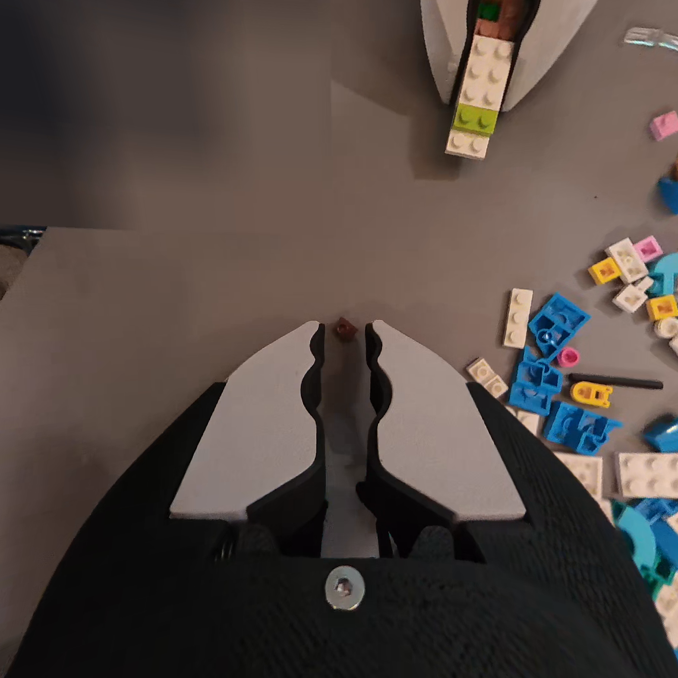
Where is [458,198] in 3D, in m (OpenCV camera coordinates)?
(0.053, -0.062, 0.154)

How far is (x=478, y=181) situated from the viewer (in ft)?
0.502

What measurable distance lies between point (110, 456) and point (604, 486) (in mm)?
225

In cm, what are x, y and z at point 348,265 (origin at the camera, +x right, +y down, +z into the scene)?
(0.5, -3.4, 16.1)

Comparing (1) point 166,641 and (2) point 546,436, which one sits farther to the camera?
(2) point 546,436

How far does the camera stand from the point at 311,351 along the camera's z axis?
0.343ft

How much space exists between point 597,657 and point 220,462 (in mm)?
65

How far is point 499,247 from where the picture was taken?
14.9cm

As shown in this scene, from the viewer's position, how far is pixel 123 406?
178 mm

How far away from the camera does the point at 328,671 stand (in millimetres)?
41

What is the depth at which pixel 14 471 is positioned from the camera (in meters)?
0.188

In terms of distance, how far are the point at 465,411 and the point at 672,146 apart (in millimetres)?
152

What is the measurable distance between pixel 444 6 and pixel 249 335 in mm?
151

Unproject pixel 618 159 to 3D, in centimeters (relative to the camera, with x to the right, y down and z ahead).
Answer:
(11.6, -7.4, 14.2)

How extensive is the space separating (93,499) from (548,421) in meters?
0.217

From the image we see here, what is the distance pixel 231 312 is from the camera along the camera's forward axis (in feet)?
0.561

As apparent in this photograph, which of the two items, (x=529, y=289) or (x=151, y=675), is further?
(x=529, y=289)

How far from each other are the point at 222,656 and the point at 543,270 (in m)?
0.159

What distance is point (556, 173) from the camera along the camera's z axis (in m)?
0.147

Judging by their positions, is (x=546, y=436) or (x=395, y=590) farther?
(x=546, y=436)

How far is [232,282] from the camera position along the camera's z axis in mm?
172
